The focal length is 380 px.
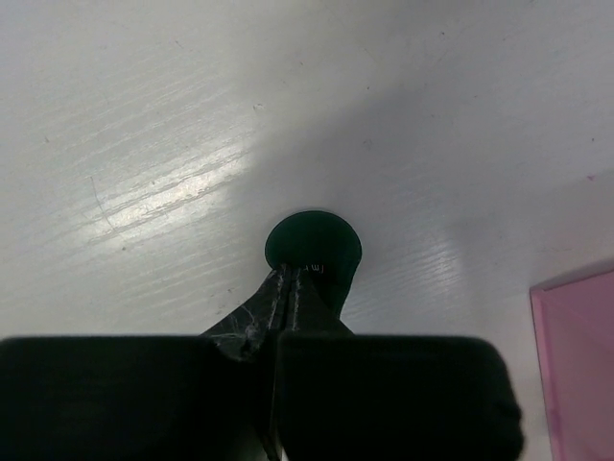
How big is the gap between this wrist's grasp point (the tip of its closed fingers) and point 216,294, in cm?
3.2

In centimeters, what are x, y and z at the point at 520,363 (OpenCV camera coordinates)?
(9.8, 5.9, 17.1)

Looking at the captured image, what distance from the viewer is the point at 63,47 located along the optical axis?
12.7 centimetres

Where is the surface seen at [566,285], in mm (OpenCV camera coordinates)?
(109, 22, 157)

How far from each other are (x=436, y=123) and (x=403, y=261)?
55 millimetres

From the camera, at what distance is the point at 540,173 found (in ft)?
0.479

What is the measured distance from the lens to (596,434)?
0.478 feet

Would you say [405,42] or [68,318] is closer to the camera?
[405,42]

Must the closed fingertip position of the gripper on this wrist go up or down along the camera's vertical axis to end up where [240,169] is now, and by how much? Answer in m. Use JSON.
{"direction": "up", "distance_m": 0.041}

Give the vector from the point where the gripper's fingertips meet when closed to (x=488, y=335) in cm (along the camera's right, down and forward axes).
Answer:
(8.7, 2.8, 1.6)

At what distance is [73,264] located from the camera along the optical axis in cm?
14.8

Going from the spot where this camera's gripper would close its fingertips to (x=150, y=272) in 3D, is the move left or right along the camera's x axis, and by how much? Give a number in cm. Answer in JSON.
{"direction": "left", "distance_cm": 5.7}

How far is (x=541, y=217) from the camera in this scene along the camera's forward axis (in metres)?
0.151

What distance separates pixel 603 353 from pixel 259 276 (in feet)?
0.409

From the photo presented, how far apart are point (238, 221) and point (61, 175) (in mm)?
67

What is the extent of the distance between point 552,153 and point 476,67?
0.045 m

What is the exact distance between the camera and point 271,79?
0.434ft

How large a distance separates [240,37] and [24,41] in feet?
0.237

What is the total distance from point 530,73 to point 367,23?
62mm

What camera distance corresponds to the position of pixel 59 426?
2.9cm

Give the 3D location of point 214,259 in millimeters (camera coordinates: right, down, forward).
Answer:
(-37, 10, 150)

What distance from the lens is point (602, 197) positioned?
15.0 centimetres

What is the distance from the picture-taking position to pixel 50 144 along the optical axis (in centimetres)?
13.5

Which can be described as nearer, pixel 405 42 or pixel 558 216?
pixel 405 42
